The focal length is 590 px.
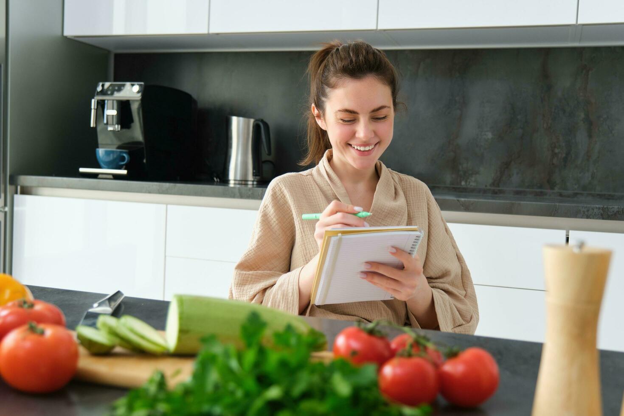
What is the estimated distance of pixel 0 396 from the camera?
25.4 inches

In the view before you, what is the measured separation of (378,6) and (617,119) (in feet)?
3.71

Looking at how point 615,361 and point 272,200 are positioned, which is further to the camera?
point 272,200

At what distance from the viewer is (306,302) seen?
50.1 inches

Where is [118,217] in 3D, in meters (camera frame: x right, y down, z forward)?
(-0.82, 0.04, 2.50)

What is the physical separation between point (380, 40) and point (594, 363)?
2296 mm

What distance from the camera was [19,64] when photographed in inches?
104

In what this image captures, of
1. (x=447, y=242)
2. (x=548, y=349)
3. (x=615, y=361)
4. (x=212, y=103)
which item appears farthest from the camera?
(x=212, y=103)

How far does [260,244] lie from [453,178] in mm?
1584

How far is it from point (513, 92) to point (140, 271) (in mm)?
1804

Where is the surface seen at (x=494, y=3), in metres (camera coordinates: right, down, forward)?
(0.69, -0.78, 2.25)

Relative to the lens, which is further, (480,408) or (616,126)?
(616,126)

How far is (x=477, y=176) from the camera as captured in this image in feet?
8.88

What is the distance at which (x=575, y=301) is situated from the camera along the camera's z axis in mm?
517

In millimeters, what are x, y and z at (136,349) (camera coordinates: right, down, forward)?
(-219, 178, 742)

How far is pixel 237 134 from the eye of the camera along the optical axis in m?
2.75

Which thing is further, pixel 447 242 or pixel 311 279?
pixel 447 242

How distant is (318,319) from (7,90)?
2187mm

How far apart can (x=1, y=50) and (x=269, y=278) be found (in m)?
1.92

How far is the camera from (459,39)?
8.36ft

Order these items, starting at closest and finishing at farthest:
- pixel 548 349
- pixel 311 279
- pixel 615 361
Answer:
pixel 548 349
pixel 615 361
pixel 311 279

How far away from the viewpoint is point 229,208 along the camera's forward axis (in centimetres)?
235

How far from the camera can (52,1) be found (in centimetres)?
278
